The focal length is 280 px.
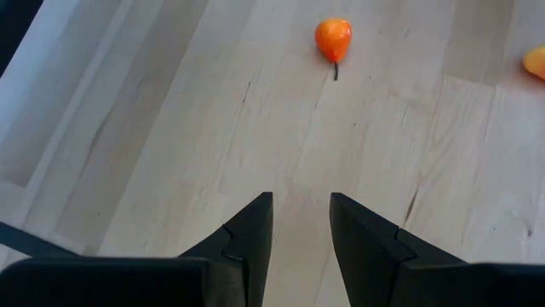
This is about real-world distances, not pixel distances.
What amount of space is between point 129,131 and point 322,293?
22.2 centimetres

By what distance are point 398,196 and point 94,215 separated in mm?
264

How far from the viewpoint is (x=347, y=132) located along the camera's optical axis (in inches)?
9.44

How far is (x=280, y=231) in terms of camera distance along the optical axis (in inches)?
8.96

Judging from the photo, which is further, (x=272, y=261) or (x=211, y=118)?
(x=211, y=118)

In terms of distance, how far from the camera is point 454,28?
0.251m

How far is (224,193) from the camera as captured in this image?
0.782 feet

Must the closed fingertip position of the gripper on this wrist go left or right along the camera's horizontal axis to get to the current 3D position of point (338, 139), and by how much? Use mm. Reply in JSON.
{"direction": "right", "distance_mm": 45}

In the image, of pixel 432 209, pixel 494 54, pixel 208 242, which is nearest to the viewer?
pixel 208 242

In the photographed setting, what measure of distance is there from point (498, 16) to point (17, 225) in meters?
0.479

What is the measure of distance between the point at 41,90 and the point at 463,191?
40.6 cm

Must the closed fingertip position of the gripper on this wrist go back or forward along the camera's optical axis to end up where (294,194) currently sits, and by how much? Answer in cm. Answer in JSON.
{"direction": "forward", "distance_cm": 12.3}

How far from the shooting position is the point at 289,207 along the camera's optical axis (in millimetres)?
231

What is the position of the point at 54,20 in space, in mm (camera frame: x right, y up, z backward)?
(-239, 146, -295)

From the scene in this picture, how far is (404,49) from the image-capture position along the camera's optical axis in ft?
0.825

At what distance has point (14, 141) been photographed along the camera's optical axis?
0.268 m

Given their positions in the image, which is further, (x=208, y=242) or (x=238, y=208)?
(x=238, y=208)

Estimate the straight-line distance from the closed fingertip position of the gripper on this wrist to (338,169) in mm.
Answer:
132

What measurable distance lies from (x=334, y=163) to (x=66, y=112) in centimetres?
26.4

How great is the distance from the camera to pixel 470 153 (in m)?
0.226

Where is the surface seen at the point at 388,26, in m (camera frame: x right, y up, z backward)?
(0.107, 0.123, -0.258)

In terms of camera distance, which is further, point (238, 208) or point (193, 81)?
point (193, 81)

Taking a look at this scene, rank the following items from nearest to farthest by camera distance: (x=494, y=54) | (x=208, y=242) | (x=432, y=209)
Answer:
(x=208, y=242)
(x=432, y=209)
(x=494, y=54)

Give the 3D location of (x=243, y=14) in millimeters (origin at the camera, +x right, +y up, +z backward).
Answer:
(-32, 143, -275)

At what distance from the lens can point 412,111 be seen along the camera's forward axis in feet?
0.782

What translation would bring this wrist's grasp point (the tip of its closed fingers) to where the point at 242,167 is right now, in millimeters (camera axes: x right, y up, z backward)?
(-39, 9, -132)

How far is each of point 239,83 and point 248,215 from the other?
199mm
